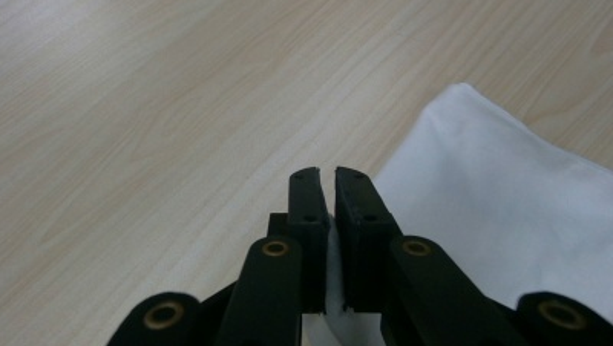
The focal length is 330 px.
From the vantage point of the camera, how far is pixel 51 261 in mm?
201

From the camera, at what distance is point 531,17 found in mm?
253

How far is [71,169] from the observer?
0.706 ft

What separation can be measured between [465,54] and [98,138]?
26.5 centimetres

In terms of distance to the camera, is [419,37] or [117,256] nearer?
[117,256]

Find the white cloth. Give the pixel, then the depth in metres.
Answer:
[504,195], 0.218 metres

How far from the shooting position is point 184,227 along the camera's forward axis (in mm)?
209

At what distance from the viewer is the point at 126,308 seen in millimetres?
197

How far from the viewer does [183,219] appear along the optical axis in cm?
21.0

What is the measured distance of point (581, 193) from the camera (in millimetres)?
220

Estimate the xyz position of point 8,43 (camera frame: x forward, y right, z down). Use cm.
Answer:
(23.6, -21.7, -9.4)

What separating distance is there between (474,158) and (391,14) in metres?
0.123

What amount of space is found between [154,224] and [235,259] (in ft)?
0.186

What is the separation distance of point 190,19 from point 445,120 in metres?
0.198

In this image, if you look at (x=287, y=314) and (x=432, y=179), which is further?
(x=432, y=179)

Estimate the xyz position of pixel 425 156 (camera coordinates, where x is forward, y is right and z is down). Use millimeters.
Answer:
(221, 78, -11)

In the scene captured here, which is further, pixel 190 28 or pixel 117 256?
pixel 190 28

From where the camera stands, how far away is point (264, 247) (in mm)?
74
